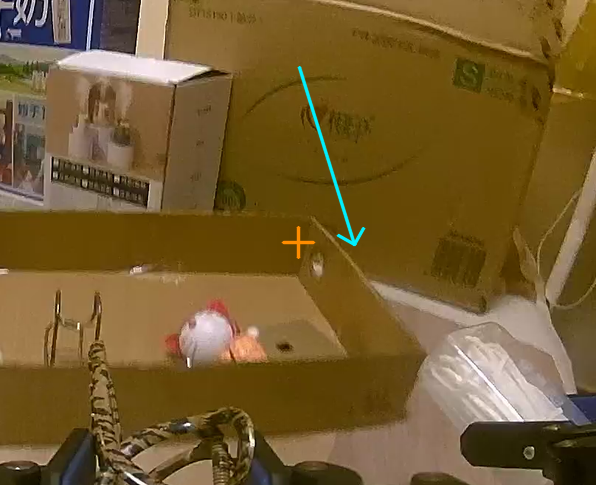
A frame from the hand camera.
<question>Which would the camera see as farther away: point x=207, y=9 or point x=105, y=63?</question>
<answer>point x=207, y=9</answer>
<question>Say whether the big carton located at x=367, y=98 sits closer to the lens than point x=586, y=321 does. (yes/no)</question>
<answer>yes</answer>
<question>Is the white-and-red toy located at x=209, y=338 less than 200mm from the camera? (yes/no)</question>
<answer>no</answer>
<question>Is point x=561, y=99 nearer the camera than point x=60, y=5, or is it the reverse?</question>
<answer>point x=60, y=5</answer>
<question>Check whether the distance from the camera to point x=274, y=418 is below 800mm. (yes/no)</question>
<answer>yes</answer>
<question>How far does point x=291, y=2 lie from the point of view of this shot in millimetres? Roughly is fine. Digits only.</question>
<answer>518</answer>
